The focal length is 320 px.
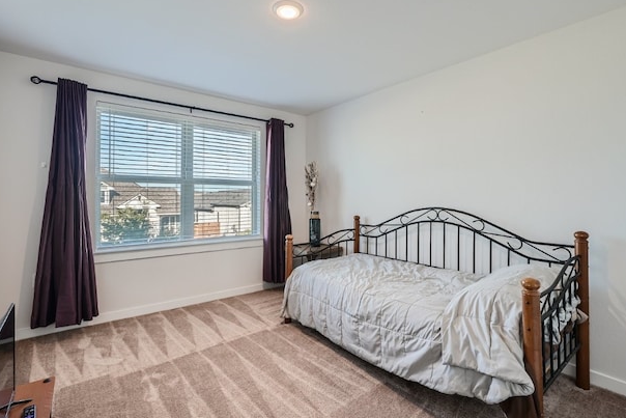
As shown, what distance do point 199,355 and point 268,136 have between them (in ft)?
8.39

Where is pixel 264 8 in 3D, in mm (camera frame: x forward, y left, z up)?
(1934, 295, 1223)

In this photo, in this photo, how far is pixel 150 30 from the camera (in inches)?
85.1

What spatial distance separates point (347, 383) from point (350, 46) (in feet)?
7.72

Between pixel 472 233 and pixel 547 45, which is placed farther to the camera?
pixel 472 233

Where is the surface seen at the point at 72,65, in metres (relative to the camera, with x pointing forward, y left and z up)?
(2.74, 2.10, 1.25)

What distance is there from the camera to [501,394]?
139 cm

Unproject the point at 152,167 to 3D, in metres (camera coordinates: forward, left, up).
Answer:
(3.23, 1.64, 0.42)

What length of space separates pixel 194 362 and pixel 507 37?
3204 mm

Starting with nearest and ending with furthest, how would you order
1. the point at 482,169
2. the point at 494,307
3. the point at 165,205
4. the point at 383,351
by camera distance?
the point at 494,307 < the point at 383,351 < the point at 482,169 < the point at 165,205

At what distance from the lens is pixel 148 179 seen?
3.21m

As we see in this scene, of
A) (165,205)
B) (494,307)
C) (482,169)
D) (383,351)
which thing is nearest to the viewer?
(494,307)

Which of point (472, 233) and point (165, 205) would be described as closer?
point (472, 233)

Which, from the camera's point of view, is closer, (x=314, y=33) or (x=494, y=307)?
(x=494, y=307)

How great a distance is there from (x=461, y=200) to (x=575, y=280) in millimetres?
977

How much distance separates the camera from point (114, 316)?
9.83ft

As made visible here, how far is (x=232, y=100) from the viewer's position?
3.69 m

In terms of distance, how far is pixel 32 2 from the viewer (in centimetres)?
187

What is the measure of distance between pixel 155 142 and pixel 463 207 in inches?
119

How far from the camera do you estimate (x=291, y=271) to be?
3086 mm

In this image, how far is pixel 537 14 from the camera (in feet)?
6.51

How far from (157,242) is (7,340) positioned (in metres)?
2.05

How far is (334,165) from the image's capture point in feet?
13.0
